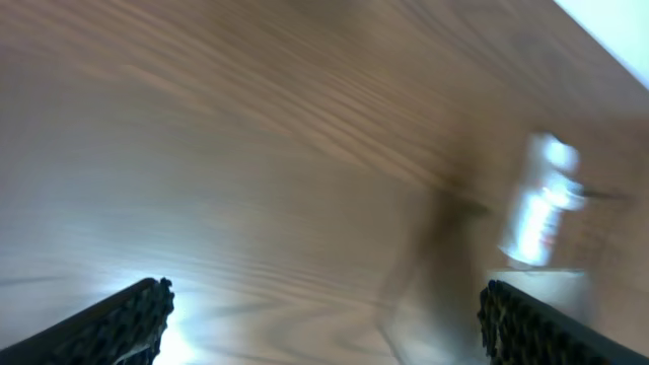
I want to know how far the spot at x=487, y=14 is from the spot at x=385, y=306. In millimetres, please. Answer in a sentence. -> The spot at x=487, y=14 and the spot at x=385, y=306 sit about 431 mm from each other.
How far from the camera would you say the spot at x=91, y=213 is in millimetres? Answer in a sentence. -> Looking through the camera, the spot at x=91, y=213 is about 292 mm away.
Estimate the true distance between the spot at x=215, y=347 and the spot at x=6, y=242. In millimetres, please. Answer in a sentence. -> The 3D distance between the spot at x=215, y=347 and the spot at x=6, y=242 comes to 213 mm.
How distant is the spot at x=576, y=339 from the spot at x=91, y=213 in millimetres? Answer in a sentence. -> A string stretched from the spot at x=91, y=213 to the spot at x=576, y=339 would measure 346 mm.
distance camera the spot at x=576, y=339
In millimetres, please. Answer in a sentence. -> The spot at x=576, y=339 is at a depth of 64 mm.
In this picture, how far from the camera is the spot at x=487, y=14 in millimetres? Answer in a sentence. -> Measured from the camera, the spot at x=487, y=14 is 457 mm away.
